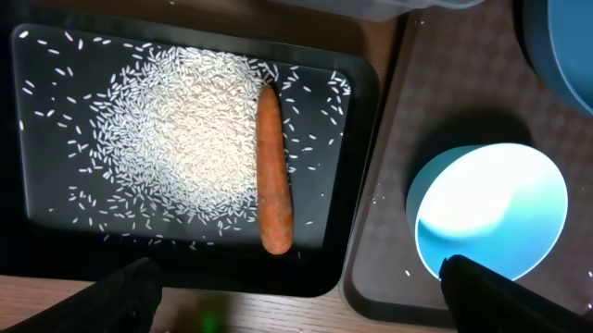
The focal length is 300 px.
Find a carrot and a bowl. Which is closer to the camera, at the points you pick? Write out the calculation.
Carrot: at (273, 171), depth ≈ 22.6 cm
Bowl: at (490, 213), depth ≈ 27.0 cm
Compare the depths: 22.6 < 27.0
Closer: carrot
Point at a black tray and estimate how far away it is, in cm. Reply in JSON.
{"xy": [357, 185], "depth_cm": 23.5}
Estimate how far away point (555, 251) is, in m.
0.292
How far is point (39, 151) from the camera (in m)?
0.229
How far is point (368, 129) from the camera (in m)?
0.226
